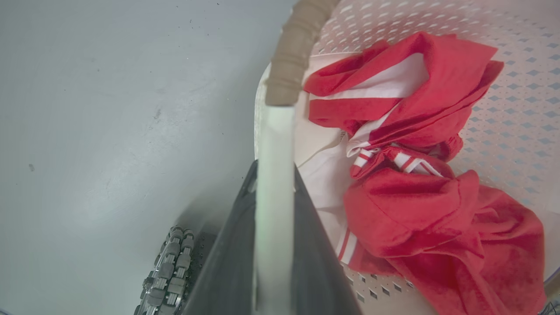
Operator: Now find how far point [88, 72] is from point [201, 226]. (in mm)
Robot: 360mm
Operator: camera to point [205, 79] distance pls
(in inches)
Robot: 15.5in
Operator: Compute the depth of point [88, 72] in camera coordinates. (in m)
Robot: 0.362m
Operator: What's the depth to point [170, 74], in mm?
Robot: 383mm
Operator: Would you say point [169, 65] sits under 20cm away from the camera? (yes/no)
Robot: no
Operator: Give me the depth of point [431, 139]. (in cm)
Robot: 19.9cm
